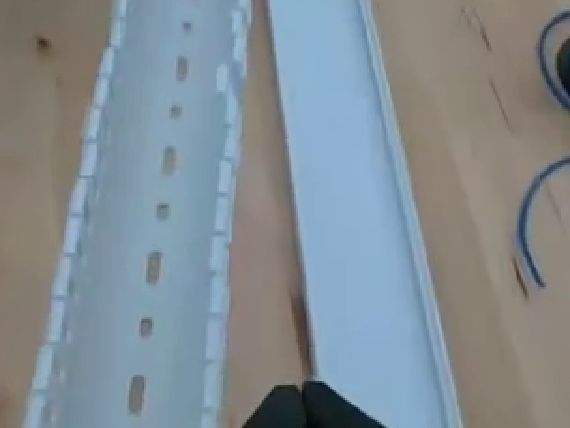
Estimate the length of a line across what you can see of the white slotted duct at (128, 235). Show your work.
Actual size ≈ 6.3 cm
Edge pixels: (68, 224), (228, 255)
Size in the image = √((228 - 68)² + (255 - 224)²) = 163 px
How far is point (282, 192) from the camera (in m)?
0.259
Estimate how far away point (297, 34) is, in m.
0.295
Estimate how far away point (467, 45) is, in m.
0.309
